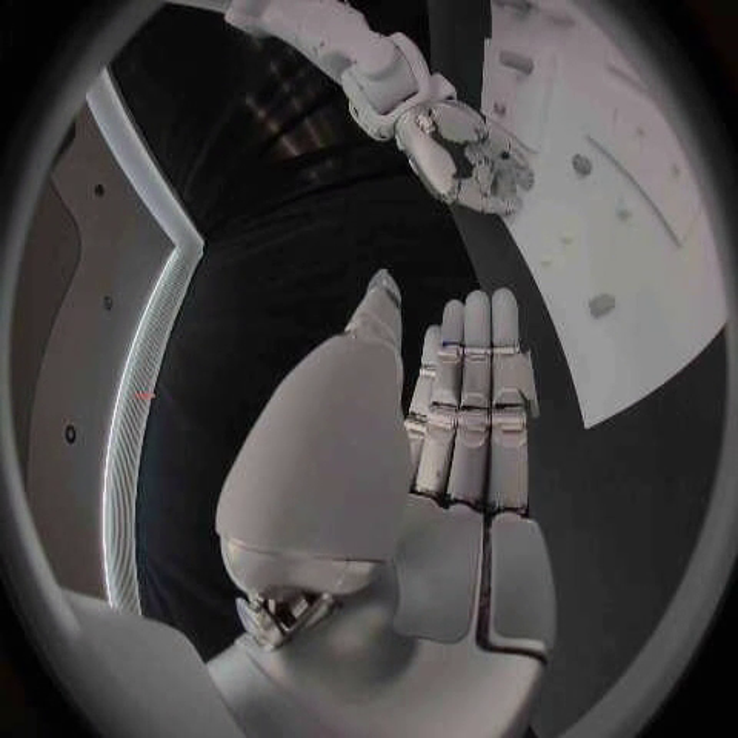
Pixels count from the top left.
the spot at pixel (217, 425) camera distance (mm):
732
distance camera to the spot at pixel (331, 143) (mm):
1131
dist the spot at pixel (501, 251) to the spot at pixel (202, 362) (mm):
1251
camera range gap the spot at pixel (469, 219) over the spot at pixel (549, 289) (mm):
211
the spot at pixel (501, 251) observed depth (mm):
303
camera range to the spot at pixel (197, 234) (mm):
1135
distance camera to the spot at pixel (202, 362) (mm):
866
